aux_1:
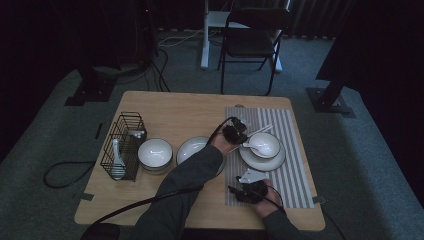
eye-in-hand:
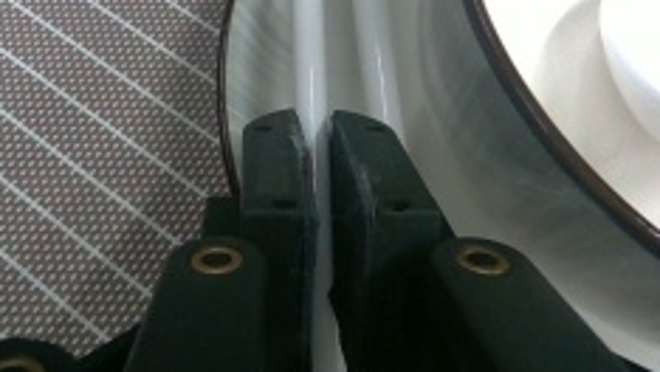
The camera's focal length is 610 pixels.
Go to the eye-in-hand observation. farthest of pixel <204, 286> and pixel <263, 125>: pixel <263, 125>
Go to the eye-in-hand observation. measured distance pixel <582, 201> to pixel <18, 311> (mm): 113
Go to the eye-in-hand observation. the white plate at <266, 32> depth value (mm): 115
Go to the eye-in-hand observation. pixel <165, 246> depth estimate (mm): 136
